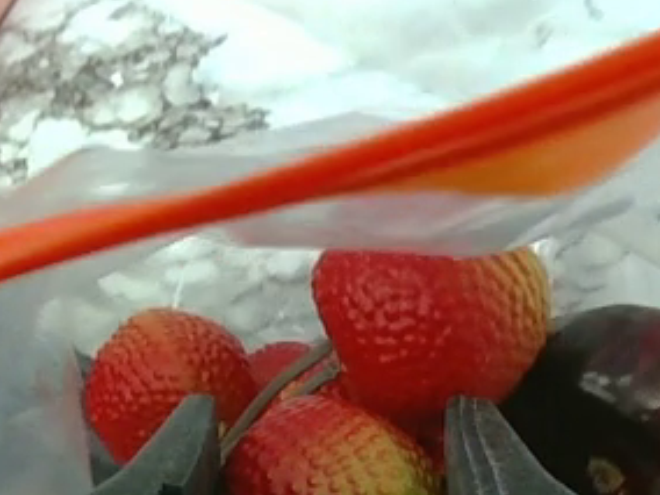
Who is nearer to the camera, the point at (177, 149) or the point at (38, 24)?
Of the point at (177, 149) and the point at (38, 24), the lower depth value goes to the point at (177, 149).

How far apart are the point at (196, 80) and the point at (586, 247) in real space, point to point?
The distance separating the point at (196, 80) and the point at (586, 247) is roughly 0.181 m.

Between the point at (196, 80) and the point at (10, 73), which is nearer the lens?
Comparing the point at (10, 73) and the point at (196, 80), the smaller distance from the camera belongs to the point at (196, 80).

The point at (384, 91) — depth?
The estimated depth of the point at (384, 91) from the camera is 0.330 m.

